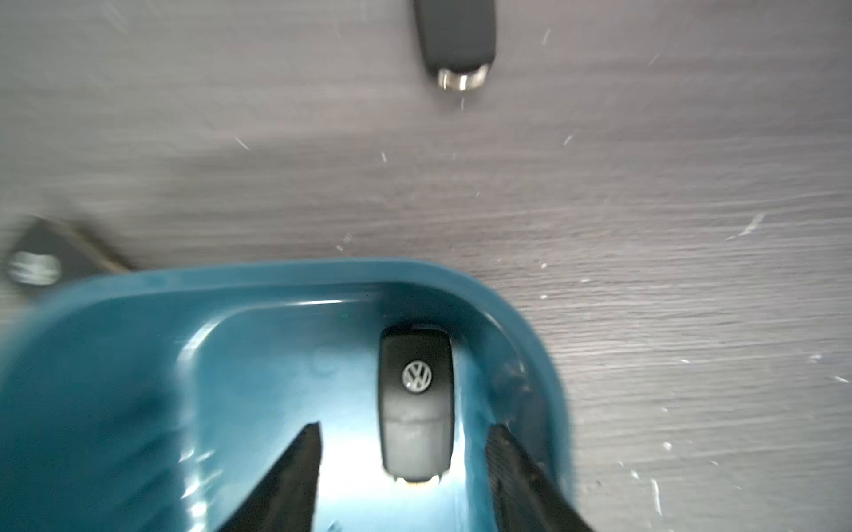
Operator: As seen in the photo, which lies farther from the camera: the key @ (416, 391) or the bench @ (646, 185)? Answer in a sentence.
Robot: From the camera's viewpoint, the farther of the key @ (416, 391) and the bench @ (646, 185) is the bench.
Operator: Would the key @ (416, 391) go between two walls 50 mm apart? Write 1 for yes and 0 for no.
Robot: 1
Operator: Please determine how far apart the key @ (416, 391) and the bench @ (646, 185) are. [mm] Answer in a sentence.
Robot: Going straight from the key @ (416, 391) to the bench @ (646, 185) covers 146 mm.
